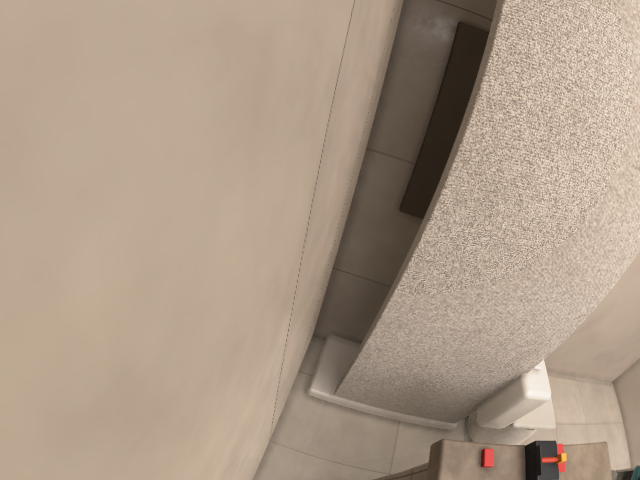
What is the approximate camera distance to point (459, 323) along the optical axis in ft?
2.63

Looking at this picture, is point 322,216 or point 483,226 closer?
point 322,216

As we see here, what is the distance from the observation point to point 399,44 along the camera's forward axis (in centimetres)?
74.9

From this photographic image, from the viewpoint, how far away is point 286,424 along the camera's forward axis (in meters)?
1.22

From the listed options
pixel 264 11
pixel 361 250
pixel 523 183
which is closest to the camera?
pixel 264 11

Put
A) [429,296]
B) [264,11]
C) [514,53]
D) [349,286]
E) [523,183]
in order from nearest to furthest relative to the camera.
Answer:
[264,11]
[514,53]
[523,183]
[429,296]
[349,286]

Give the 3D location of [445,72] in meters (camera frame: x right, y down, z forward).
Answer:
(0.409, -0.546, 0.745)

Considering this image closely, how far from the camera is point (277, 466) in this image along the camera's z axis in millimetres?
1033

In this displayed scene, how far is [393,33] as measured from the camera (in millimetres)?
667

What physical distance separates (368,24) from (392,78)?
608 mm

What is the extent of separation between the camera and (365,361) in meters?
1.04

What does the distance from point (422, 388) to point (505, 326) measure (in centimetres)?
50.2

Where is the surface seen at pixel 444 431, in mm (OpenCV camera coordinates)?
(725, 1115, 1268)

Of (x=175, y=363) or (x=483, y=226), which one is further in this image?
(x=483, y=226)

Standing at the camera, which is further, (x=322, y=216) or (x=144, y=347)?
(x=322, y=216)

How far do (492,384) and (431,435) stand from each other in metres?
0.59

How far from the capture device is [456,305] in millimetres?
765

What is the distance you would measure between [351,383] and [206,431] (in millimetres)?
1122

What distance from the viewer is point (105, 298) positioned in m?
0.07

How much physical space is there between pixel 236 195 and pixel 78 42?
10.9 cm

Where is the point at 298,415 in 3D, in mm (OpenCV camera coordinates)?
(-112, 916, 1276)

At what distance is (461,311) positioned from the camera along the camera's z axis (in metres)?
0.77

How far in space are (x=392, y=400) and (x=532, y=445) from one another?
780mm
